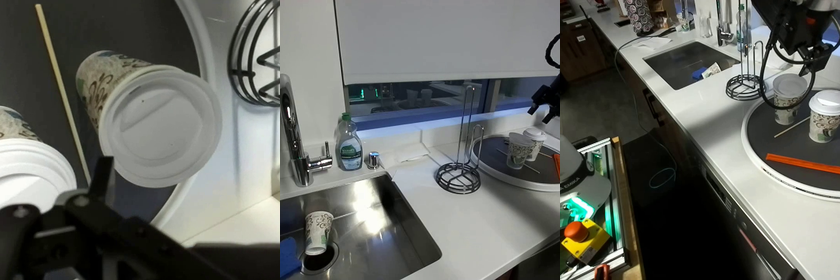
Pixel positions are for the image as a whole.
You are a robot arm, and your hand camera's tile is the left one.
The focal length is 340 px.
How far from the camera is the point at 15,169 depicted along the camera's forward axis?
0.703 feet

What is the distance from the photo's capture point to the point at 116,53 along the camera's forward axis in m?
0.33

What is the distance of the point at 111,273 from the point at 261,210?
0.54 m

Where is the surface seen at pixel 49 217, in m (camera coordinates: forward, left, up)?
(0.114, 0.030, -0.026)

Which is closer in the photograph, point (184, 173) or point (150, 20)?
point (184, 173)

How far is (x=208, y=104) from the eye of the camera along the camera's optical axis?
0.26m

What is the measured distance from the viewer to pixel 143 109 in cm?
25.0

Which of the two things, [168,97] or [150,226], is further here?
[168,97]

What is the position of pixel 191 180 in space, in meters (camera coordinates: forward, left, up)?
(0.466, -0.071, -0.056)

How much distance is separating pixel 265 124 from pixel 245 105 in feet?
0.20

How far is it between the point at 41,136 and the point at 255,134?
0.33 m

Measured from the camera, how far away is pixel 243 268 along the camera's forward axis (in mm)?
87

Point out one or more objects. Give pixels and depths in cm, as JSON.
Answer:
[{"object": "white lid", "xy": [4, 174], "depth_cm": 21.1}, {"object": "grey lid", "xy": [161, 128], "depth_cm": 26.7}]

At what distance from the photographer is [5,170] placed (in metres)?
0.21

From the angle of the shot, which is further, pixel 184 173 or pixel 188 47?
pixel 188 47

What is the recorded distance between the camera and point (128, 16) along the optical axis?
1.078 feet

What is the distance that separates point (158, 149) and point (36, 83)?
13.6 cm

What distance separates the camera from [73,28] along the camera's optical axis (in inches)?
12.26
